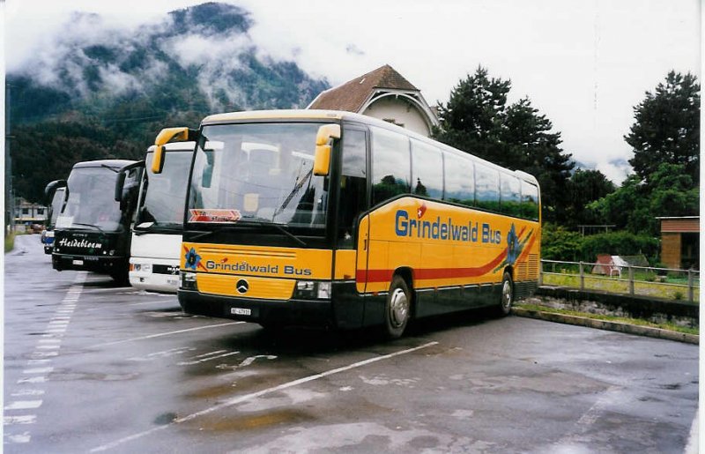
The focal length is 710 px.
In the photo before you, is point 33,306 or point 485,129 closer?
point 33,306

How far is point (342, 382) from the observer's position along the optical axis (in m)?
7.73

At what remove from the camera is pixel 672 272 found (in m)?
16.8

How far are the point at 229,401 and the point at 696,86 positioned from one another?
4958 millimetres

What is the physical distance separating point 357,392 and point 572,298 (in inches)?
551

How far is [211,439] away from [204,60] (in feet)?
21.3

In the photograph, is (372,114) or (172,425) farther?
(372,114)

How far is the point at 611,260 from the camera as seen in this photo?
2188 centimetres

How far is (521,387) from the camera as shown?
305 inches

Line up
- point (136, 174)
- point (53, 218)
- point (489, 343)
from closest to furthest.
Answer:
point (489, 343)
point (136, 174)
point (53, 218)

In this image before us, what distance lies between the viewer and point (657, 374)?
9086mm

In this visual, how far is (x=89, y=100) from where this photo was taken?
1037 centimetres

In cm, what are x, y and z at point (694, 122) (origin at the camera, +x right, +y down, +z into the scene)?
(343, -104, 714)

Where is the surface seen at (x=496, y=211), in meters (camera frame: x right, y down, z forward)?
(3.11, -0.34, 15.34)

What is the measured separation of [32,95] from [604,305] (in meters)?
15.1

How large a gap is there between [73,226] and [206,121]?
1124cm

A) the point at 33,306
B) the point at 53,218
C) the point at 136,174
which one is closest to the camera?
the point at 33,306

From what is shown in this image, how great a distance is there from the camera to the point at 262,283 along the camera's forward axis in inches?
358

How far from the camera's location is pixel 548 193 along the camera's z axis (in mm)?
49625

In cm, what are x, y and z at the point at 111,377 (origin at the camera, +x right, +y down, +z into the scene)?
(-261, 163, 771)

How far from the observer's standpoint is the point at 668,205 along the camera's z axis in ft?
56.0

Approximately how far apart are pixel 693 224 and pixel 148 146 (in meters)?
11.7

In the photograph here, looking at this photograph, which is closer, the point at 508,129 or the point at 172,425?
the point at 172,425
